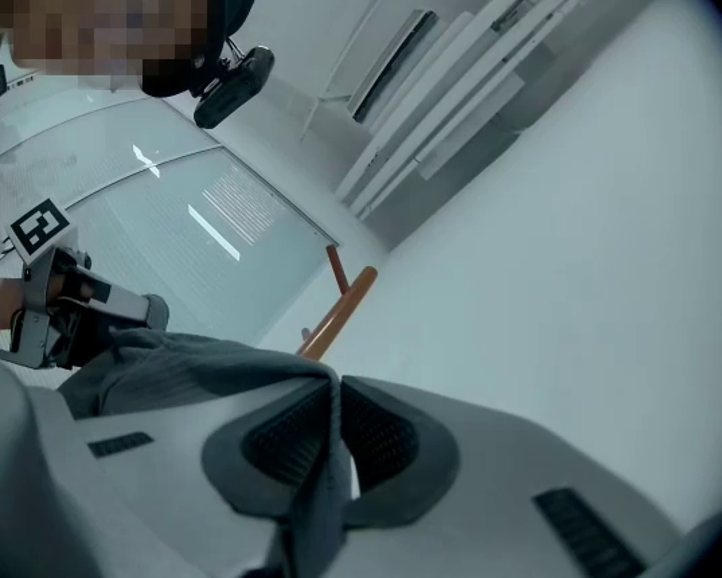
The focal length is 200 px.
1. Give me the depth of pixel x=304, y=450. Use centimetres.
7.6 centimetres
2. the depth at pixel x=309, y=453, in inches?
3.2 inches
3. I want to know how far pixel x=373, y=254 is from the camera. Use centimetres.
120.4 centimetres
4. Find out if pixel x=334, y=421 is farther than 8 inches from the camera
No
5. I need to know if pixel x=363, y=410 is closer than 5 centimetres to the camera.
No
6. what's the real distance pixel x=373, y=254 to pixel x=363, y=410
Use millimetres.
1151 millimetres
